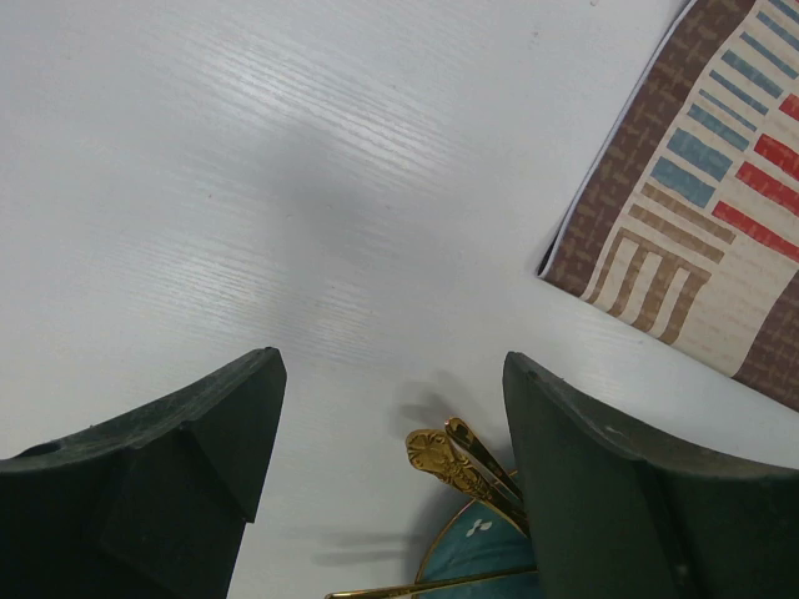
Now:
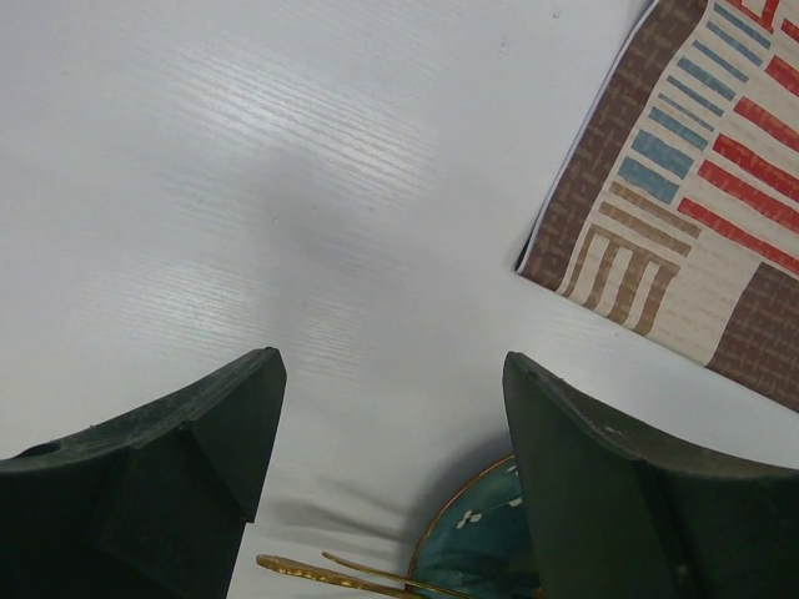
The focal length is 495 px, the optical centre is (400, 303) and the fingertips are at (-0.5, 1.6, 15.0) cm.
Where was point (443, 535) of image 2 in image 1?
[453, 543]
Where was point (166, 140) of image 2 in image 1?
[175, 131]
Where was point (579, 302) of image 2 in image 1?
[604, 309]
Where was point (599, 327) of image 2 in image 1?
[623, 335]
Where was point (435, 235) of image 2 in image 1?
[455, 236]
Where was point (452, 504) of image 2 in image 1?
[463, 513]
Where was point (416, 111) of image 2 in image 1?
[440, 105]
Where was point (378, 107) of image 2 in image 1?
[400, 100]
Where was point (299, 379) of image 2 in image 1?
[308, 382]
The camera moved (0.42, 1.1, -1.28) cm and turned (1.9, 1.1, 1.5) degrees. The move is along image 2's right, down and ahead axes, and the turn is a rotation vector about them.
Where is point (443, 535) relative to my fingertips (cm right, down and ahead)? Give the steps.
Match in image 1: (453, 543)
Lens distortion: small
With the camera's turn undone = (453, 543) rotated by (-1.9, -1.1, -1.5) degrees = (451, 562)
Disparity in y = 562 - 535 = 27 px
Pixels from centre = 562 - 303 = 259 px
Depth = (focal length * move down - pixels from centre * move ahead) / disparity = (495 * 1.1 - 259 * (-1.28)) / 27 = (544.5 - (-331.52)) / 27 = 876.02 / 27 = 32.4 cm
Right of the camera = (x - centre x) * depth / focal length = (443 - 400) * 32.4 / 495 = 2.8 cm
Down from the camera = (y - centre y) * depth / focal length = (535 - 303) * 32.4 / 495 = 15.2 cm
From the fingertips = (right, down, depth) - fingertips = (2.8, 15.2, 32.4) - (-0.5, 1.6, 15.0) = (3.3, 13.6, 17.4) cm
Between the fingers? no
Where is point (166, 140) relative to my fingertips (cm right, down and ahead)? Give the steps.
Match in image 1: (175, 131)
Lens distortion: small
With the camera's turn undone = (175, 131) rotated by (-1.9, -1.1, -1.5) degrees = (162, 154)
Disparity in y = 154 - 140 = 14 px
Pixels from centre = 154 - 303 = -149 px
Depth = (focal length * move down - pixels from centre * move ahead) / disparity = (495 * 1.1 - (-149) * (-1.28)) / 14 = (544.5 - 190.72) / 14 = 353.78 / 14 = 25.3 cm
Right of the camera = (x - centre x) * depth / focal length = (166 - 400) * 25.3 / 495 = -12.0 cm
Down from the camera = (y - centre y) * depth / focal length = (140 - 303) * 25.3 / 495 = -8.3 cm
From the fingertips = (right, down, depth) - fingertips = (-12.0, -8.3, 25.3) - (-0.5, 1.6, 15.0) = (-11.5, -9.9, 10.3) cm
Between the fingers? no
